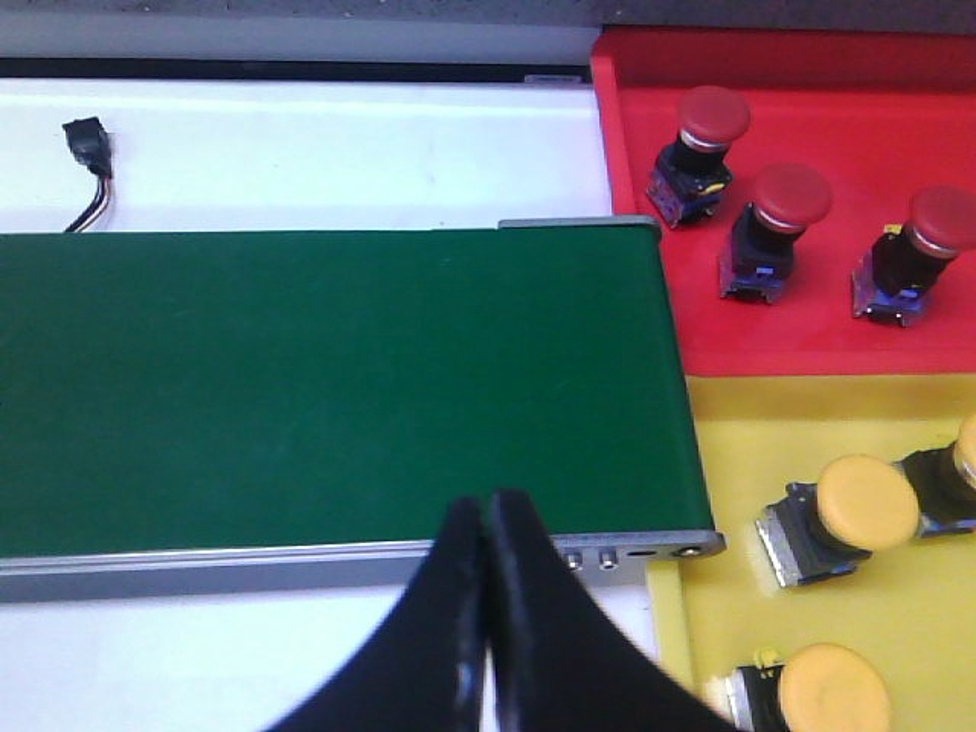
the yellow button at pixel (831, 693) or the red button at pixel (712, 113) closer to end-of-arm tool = The yellow button
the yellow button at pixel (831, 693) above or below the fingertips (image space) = Below
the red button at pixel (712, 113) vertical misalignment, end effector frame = Up 4.7 cm
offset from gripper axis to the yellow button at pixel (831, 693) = Right 11.5 cm, down 13.0 cm
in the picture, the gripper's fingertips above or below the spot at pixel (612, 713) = Above
